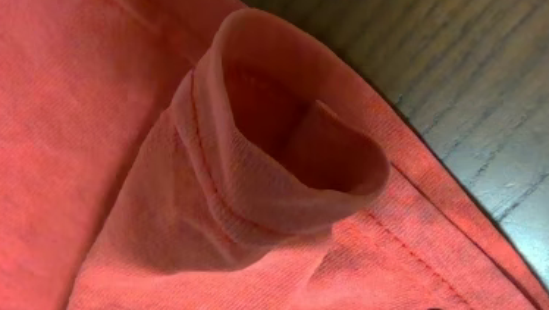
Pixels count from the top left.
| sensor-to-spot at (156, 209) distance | 4.8 inches |
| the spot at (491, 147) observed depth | 4.5 inches |
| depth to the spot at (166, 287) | 5.3 inches |
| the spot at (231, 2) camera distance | 4.5 inches |
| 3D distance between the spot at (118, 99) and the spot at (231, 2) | 1.5 inches |
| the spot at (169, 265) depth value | 4.9 inches |
